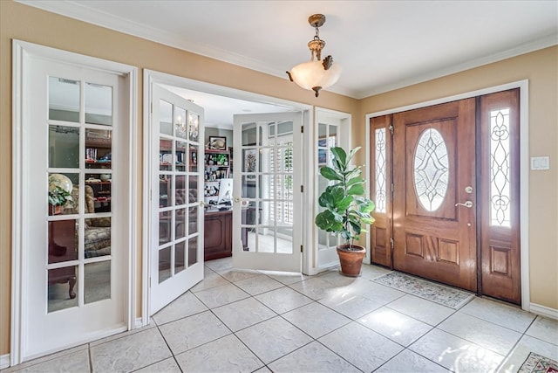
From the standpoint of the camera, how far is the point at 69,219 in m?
1.97

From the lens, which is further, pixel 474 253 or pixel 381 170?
pixel 381 170

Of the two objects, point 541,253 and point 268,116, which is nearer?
point 541,253

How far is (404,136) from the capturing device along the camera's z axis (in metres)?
3.40

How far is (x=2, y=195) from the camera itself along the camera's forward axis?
1.72 m

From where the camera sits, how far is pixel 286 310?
2.46 meters

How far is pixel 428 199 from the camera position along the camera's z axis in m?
3.19

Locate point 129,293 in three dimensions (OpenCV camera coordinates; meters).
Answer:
(-1.22, 0.86, 2.15)

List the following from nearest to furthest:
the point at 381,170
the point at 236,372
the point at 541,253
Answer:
the point at 236,372 < the point at 541,253 < the point at 381,170

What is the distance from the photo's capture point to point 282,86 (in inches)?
122

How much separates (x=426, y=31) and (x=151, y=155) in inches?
102

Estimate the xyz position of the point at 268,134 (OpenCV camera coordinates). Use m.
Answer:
(-0.13, -0.67, 3.47)

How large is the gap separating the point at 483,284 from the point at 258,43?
10.9 feet

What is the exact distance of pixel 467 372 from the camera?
1.67 metres

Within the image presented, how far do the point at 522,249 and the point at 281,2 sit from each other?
302cm

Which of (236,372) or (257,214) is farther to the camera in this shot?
(257,214)

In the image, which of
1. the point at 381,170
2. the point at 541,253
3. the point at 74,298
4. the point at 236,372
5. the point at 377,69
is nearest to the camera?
the point at 236,372

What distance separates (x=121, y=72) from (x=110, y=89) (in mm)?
161

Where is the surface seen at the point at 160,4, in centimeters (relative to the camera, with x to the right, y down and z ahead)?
(-86, -131, 192)

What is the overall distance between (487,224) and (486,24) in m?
1.86

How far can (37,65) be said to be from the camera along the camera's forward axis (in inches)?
72.4

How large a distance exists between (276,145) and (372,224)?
5.92ft

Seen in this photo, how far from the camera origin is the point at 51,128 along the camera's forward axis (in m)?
1.90
